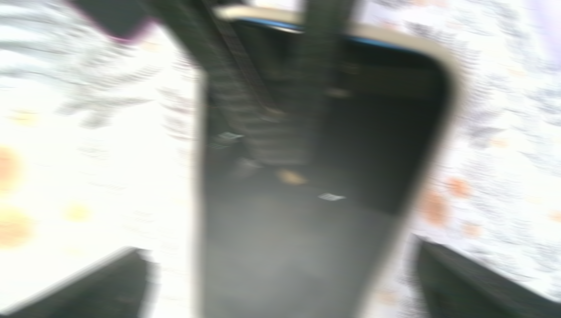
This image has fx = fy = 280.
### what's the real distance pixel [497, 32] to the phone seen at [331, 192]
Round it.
15 inches

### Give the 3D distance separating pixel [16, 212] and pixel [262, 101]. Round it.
8 inches

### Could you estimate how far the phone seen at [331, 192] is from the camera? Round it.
3 inches

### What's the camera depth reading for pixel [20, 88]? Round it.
8 inches

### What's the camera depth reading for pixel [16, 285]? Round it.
7 inches

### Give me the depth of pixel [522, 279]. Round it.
12 inches

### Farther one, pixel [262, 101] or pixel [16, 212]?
Pixel [16, 212]

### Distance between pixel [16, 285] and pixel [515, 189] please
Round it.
18 inches

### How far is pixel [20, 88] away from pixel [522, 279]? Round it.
19 inches

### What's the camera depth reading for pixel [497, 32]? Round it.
13 inches

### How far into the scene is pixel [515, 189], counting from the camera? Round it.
12 inches

